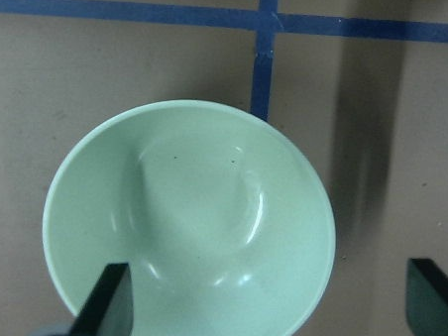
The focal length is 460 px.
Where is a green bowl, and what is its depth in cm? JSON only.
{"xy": [188, 190], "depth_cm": 26.3}
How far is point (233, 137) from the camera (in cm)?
24.8
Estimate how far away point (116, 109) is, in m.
0.257
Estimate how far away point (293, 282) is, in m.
0.229
